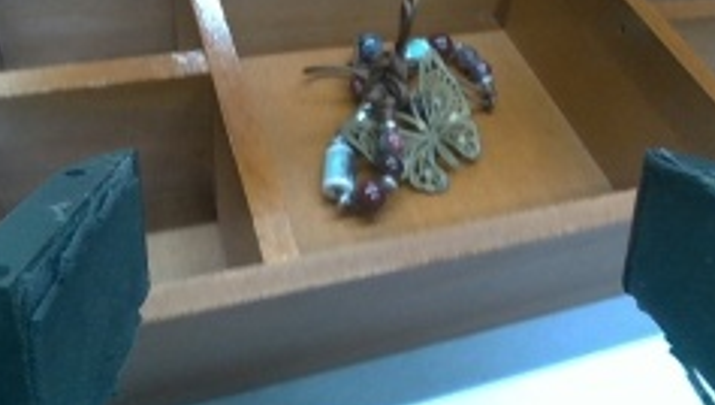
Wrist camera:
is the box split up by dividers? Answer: Yes, it has wooden dividers between the compartments.
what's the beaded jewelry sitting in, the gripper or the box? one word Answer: Box
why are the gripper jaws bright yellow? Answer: They're not, they're dark green.
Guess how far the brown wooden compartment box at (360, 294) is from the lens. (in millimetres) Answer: 135mm
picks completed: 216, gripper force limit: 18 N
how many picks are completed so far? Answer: 216 picks
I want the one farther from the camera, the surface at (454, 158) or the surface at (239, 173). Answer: the surface at (454, 158)
